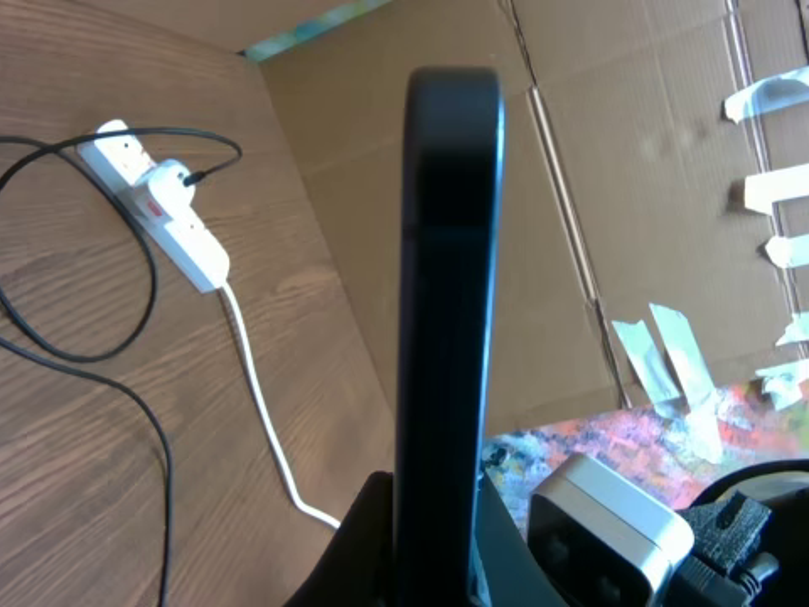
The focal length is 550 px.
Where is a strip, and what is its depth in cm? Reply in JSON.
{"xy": [646, 359], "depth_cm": 98.8}
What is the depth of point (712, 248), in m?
0.914
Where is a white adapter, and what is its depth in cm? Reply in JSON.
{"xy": [144, 182], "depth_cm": 53.6}
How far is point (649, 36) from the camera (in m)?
0.849
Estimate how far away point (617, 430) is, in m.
1.039
